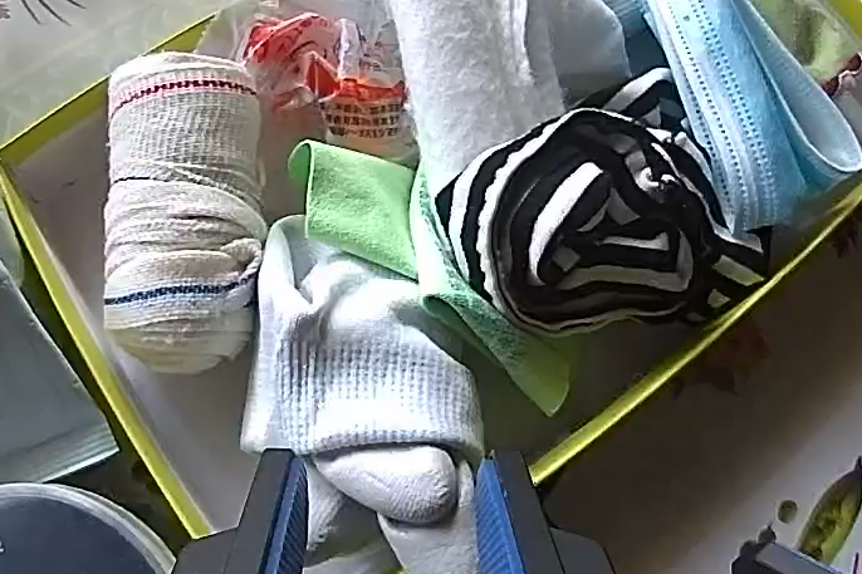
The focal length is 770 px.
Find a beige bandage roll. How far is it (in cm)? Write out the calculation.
Pixel: (177, 215)
Opposite edges: (185, 53), (185, 374)
Span in the image = 374 - 53 = 321 px
Physical span ≈ 8.2 cm
Distance from the camera = focal length * physical span / span in the image = 770 * 8.2 / 321 = 19.7 cm
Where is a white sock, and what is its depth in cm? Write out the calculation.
Pixel: (378, 391)
Opposite edges: (245, 409), (481, 420)
Span in the image = sqrt((481 - 245)^2 + (420 - 409)^2) = 236 px
Physical span ≈ 5.5 cm
Distance from the camera = focal length * physical span / span in the image = 770 * 5.5 / 236 = 17.9 cm
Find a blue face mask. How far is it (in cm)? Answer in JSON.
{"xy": [755, 89], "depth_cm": 19.8}
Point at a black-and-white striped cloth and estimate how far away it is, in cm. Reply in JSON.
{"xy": [592, 227], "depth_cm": 17.5}
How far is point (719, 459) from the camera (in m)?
0.220
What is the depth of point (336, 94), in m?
0.204
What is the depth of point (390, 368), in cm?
17.2
